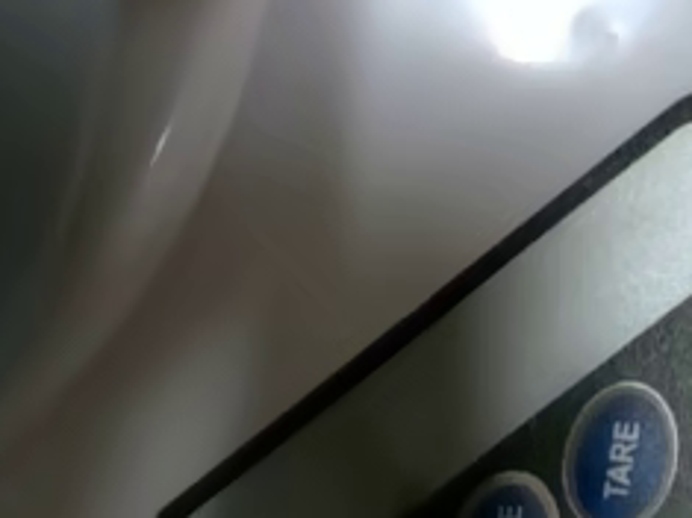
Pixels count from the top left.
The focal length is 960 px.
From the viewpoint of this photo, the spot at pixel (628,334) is 0.088 m away.
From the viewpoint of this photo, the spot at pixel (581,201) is 0.087 m away.
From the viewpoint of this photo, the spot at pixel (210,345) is 0.091 m away.
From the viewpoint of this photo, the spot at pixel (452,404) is 0.091 m away.
